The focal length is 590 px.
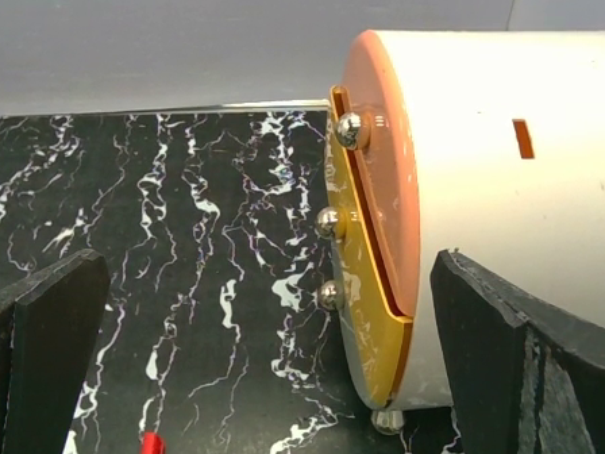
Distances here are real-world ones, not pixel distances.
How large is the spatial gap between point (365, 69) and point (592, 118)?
0.13 meters

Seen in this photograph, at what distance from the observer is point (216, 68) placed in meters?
0.72

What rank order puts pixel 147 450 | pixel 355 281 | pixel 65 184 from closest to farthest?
pixel 355 281, pixel 147 450, pixel 65 184

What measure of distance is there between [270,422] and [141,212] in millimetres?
263

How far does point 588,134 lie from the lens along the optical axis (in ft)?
0.94

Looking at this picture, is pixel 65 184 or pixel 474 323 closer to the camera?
pixel 474 323

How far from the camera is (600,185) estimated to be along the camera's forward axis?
0.28 m

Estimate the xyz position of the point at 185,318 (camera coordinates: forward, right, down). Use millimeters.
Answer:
(500, -99, 77)

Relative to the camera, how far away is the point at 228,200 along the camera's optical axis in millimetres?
608

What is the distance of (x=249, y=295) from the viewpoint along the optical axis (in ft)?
1.70

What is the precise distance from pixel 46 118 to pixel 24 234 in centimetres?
20.7

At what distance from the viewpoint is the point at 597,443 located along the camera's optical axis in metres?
0.07

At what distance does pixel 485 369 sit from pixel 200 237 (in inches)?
18.77

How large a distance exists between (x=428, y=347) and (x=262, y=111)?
0.49 metres

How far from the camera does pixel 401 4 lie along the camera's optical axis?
26.73 inches

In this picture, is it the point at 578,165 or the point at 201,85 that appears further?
the point at 201,85

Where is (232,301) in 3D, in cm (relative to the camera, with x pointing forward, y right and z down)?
(51.4, -6.1, 6.5)

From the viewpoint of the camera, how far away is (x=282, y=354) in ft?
1.56

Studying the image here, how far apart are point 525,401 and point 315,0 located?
2.122 feet

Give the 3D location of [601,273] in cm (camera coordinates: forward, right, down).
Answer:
(28.5, 14.5, 2.2)

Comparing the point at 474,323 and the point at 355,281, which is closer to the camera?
the point at 474,323

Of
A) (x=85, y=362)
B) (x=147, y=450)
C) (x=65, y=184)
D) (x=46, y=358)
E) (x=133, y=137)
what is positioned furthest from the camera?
(x=133, y=137)

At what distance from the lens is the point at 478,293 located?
11.3 centimetres
